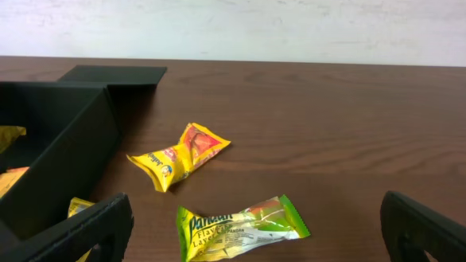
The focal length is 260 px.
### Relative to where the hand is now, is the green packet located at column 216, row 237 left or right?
left

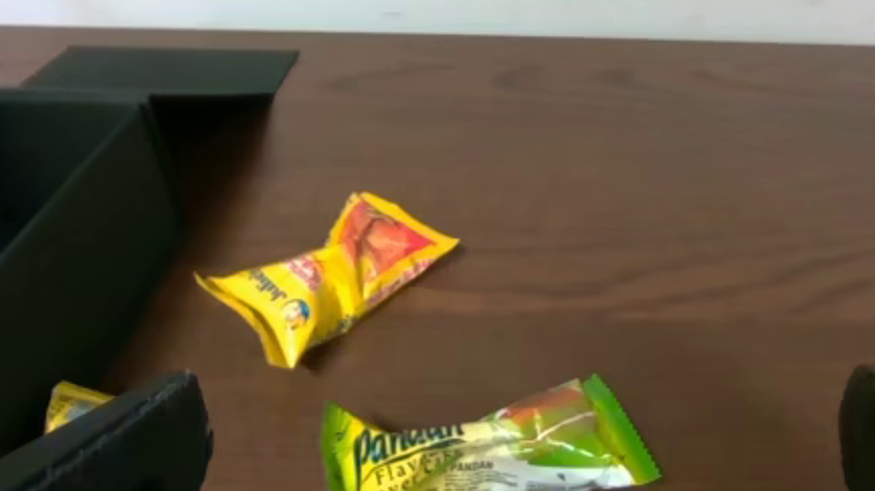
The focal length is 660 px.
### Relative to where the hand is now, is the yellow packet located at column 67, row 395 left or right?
left

